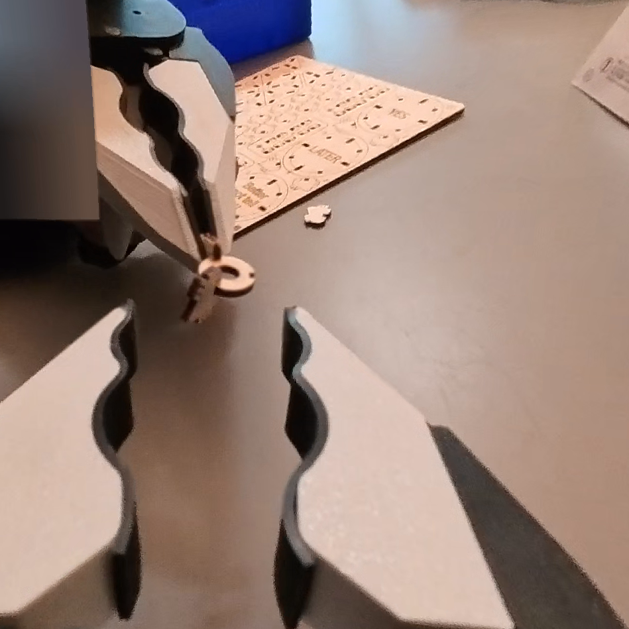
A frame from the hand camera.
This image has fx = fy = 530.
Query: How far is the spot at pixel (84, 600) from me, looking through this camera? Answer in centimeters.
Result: Roughly 6.1 cm from the viewpoint.
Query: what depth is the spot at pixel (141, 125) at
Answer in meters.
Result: Depth: 0.223 m.
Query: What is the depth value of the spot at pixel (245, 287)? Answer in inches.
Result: 6.2 in.
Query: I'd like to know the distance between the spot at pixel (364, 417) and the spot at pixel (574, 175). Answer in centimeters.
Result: About 26.4 cm, straight-line.
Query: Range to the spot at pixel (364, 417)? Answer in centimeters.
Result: It's roughly 9.6 cm from the lens.
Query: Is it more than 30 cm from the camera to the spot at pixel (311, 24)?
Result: Yes
